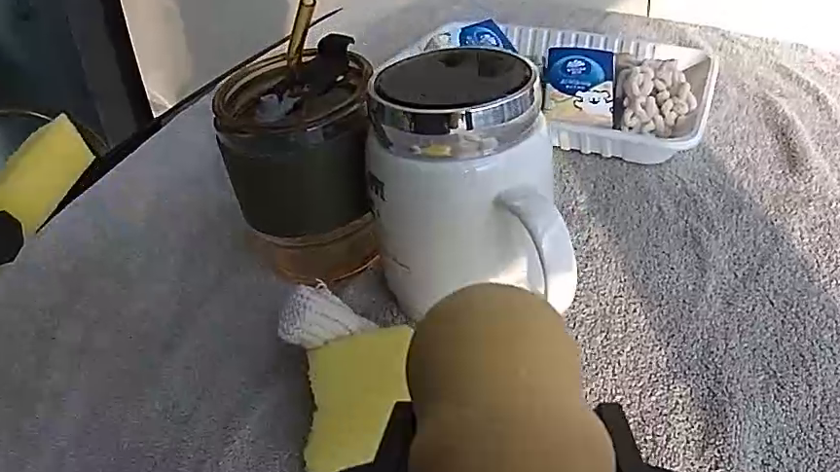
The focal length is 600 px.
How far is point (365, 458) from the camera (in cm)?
21.7
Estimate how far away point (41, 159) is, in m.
0.177
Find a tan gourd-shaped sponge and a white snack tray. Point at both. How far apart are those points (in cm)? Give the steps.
Tan gourd-shaped sponge: pixel (511, 469), depth ≈ 8.9 cm
White snack tray: pixel (532, 39), depth ≈ 56.1 cm
Gap in the image plane ≈ 26.1 cm
Depth gap = 56.1 − 8.9 = 47.2 cm
Straight-line distance = √(gap in the image plane² + depth gap²) = √(26.1² + 47.2²) = 53.9 cm
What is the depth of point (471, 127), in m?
0.232
